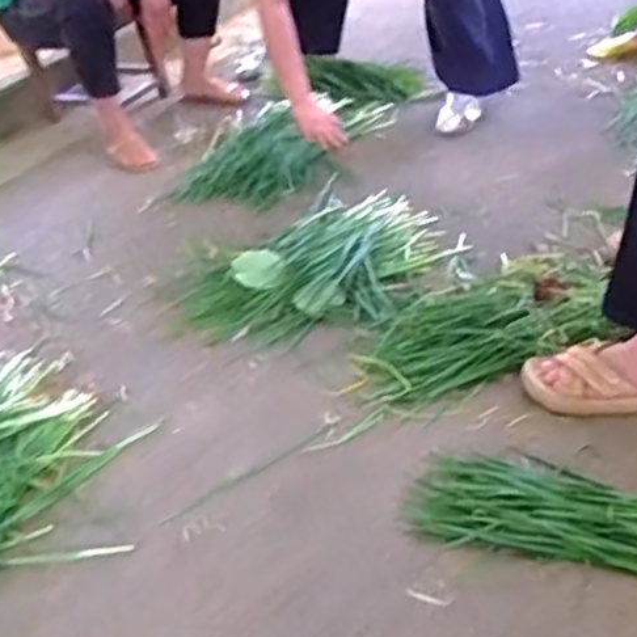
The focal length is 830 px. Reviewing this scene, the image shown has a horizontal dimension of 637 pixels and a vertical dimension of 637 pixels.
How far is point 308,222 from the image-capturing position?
174.7cm

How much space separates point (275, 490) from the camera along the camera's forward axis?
1200 millimetres

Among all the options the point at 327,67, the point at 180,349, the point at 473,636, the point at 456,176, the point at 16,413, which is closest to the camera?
the point at 473,636

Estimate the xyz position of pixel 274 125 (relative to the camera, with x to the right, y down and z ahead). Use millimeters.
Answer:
(-111, -489, 2098)

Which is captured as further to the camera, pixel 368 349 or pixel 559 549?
pixel 368 349

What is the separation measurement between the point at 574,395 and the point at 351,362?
1.218 feet

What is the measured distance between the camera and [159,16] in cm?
227.7

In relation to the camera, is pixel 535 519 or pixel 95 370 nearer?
pixel 535 519

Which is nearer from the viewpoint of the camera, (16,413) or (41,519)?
(41,519)

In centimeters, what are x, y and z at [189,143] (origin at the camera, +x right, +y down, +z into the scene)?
(-33.9, -46.0, 218.4)

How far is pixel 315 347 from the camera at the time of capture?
4.768 feet

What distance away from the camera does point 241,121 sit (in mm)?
2210

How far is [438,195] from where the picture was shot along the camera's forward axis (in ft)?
5.924

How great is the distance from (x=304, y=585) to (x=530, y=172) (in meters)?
1.157

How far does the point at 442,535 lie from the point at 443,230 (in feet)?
2.543

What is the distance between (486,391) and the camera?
133.3cm

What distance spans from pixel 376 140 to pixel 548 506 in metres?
1.286

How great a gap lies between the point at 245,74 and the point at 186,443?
1610 millimetres

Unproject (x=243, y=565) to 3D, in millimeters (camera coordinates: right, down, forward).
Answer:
(-100, 327, 1106)

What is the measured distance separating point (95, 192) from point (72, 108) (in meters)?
0.616

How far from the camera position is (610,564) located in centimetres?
102.4

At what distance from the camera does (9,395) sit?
4.587 ft

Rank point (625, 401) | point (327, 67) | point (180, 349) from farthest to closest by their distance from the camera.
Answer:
point (327, 67), point (180, 349), point (625, 401)
